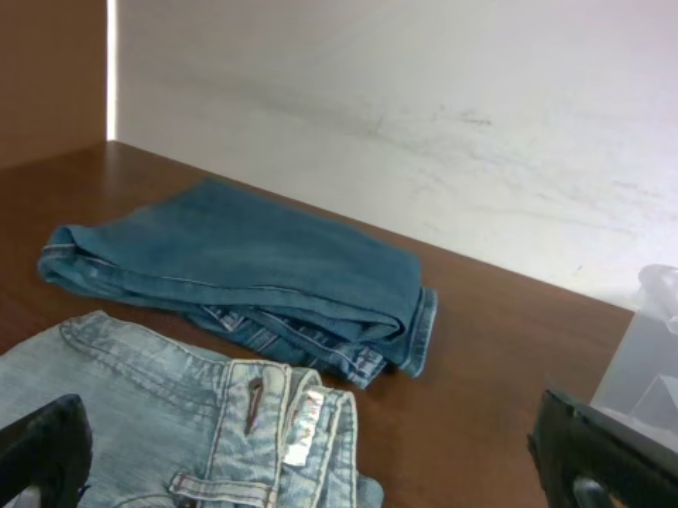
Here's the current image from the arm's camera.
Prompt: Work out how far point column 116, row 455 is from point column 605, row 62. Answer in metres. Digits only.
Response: 0.566

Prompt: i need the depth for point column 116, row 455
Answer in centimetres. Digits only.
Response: 23.2

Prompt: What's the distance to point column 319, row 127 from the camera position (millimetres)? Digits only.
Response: 613

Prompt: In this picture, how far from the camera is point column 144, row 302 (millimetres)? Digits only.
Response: 356

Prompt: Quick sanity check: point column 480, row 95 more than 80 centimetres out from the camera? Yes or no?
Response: No.

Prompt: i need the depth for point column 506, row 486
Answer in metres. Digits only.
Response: 0.309

